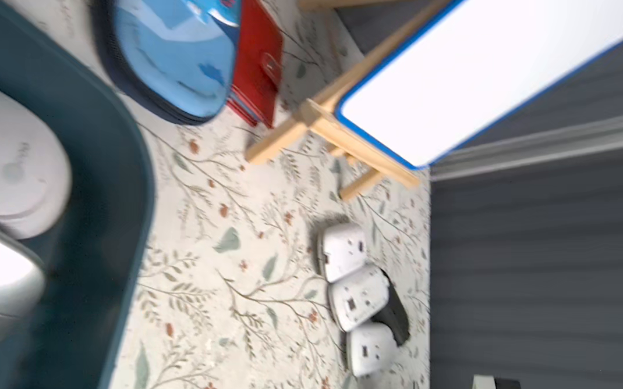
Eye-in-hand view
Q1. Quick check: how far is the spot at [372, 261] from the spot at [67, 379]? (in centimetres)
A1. 45.6cm.

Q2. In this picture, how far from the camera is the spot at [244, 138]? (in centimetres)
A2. 36.3cm.

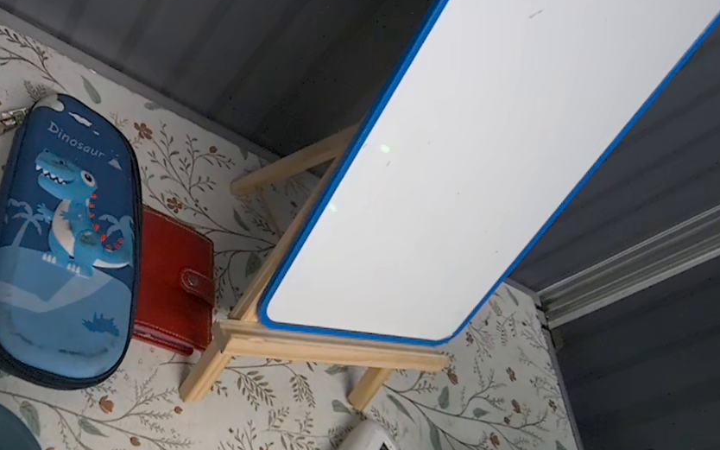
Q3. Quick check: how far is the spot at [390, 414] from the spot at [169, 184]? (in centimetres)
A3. 29.0cm.

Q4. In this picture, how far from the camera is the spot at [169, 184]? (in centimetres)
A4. 50.7cm.

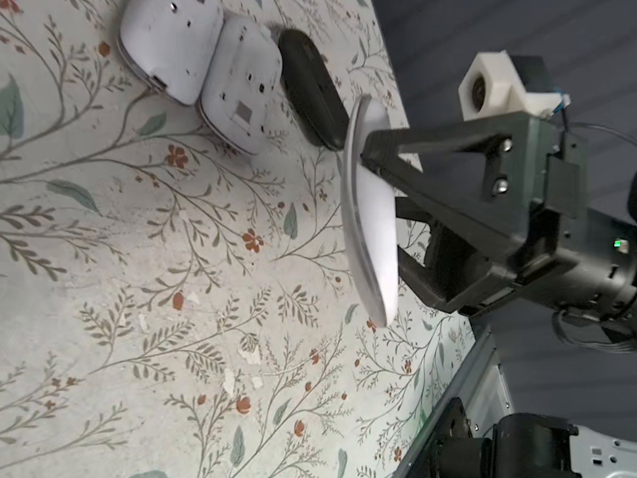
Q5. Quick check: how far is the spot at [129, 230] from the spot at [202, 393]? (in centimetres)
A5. 10.3cm.

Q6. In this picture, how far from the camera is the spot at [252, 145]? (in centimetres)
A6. 32.8cm.

